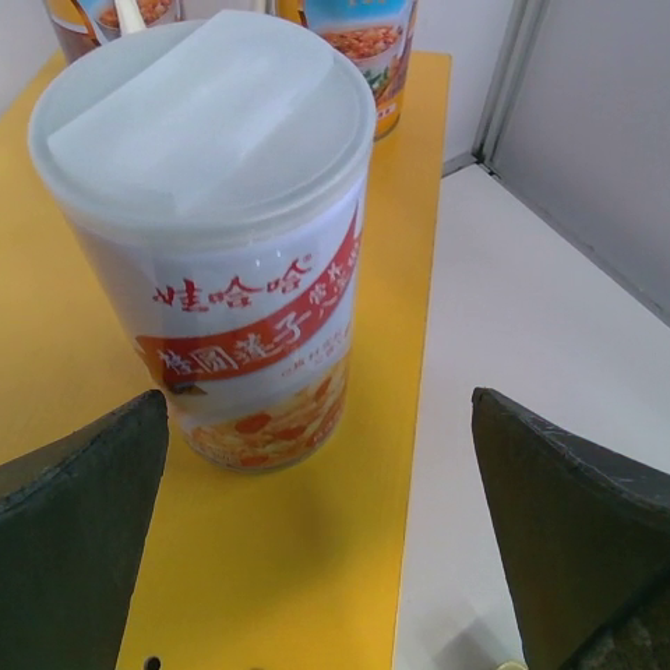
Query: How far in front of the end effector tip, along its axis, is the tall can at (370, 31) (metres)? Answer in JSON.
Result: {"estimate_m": 0.169}
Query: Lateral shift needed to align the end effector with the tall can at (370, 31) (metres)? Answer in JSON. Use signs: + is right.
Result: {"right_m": 0.022}
